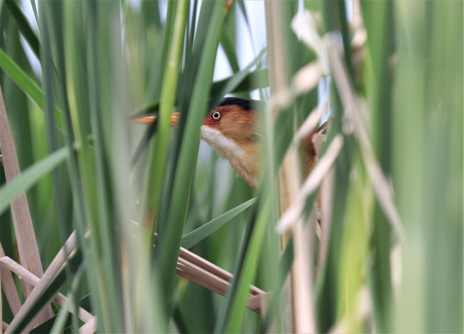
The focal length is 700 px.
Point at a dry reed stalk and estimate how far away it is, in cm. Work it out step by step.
Pixel: (362, 134)
Endpoints: (328, 35), (401, 241)
Size in pixels = √((401 − 328)² + (241 − 35)²) = 219 px
Real size ≈ 12.3 cm
Depth = focal length × real size ÷ size in pixels = 700 × 12.3 ÷ 219 = 39.3 cm
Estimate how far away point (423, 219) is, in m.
0.36
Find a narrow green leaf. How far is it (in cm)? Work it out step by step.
Pixel: (213, 225)
Endpoints: (181, 245), (255, 198)
Size in pixels = √((255 − 181)² + (245 − 198)²) = 88 px
Real size ≈ 6.6 cm
Depth = focal length × real size ÷ size in pixels = 700 × 6.6 ÷ 88 = 52.5 cm
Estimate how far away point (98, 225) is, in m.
0.41
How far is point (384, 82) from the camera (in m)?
0.38
